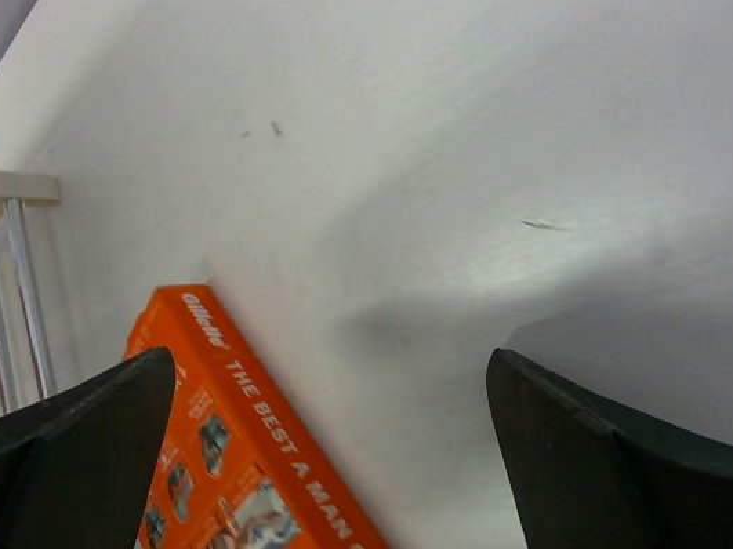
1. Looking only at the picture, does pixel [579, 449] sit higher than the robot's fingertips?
No.
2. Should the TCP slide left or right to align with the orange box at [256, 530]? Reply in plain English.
With the gripper as reference, the orange box sits to the left.
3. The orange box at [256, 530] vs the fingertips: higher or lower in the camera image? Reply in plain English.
In the camera image, the orange box at [256, 530] appears lower than the fingertips.
